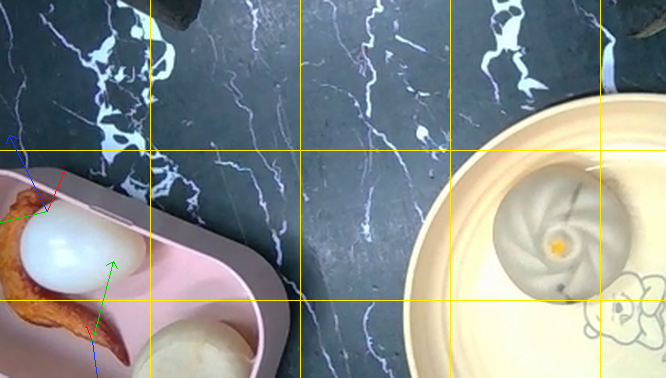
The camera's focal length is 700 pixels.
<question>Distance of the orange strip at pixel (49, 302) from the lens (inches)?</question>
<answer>15.7 in</answer>
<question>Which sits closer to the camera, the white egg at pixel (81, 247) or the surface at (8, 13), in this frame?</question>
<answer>the white egg at pixel (81, 247)</answer>
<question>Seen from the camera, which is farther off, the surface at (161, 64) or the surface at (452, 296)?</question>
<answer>the surface at (161, 64)</answer>
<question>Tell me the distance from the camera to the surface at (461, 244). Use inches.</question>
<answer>12.8 in</answer>
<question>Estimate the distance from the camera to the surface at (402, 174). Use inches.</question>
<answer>13.7 in</answer>
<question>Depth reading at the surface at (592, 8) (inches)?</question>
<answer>12.2 in</answer>
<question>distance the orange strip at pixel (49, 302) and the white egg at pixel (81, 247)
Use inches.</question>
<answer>2.4 in</answer>
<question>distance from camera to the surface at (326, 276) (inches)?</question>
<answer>14.4 in</answer>
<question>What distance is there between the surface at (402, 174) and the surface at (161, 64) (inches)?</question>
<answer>5.8 in</answer>
